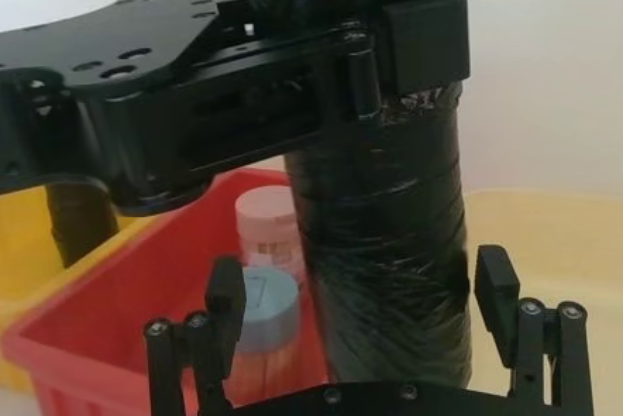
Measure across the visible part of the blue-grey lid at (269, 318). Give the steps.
Real size ≈ 4.5 cm
Opposite edges: (267, 351), (274, 268)
Apparent size = sqrt((274 - 267)^2 + (351 - 268)^2) = 83 px
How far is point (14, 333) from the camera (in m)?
0.281
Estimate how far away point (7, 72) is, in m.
0.116
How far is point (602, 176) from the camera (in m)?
0.433
